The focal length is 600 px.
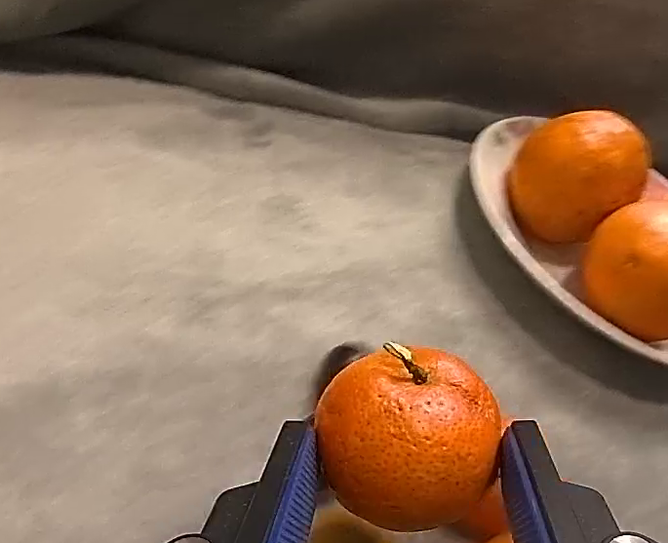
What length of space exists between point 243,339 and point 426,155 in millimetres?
169

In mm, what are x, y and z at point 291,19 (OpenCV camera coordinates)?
(-24, -128, 286)

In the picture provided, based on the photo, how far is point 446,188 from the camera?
0.31 metres

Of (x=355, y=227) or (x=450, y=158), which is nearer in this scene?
(x=355, y=227)

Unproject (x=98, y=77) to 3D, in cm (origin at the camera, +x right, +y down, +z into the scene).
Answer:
(-11.9, -9.6, 27.3)

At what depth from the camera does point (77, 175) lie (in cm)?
22.6

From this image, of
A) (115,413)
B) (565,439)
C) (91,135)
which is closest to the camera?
(115,413)

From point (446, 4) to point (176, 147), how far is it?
0.507 ft

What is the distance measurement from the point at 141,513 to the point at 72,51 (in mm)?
228

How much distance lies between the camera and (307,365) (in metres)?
0.20

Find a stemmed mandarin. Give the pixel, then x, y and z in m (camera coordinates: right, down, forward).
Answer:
(407, 438), at (0.013, 0.031, 0.109)

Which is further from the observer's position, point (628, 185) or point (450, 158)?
point (450, 158)

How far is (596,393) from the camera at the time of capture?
23.6 centimetres

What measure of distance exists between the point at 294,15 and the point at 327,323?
0.16m

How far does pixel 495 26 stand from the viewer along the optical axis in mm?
300

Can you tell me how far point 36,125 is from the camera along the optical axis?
0.778 feet

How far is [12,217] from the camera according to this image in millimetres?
202

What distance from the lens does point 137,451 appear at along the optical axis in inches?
6.41
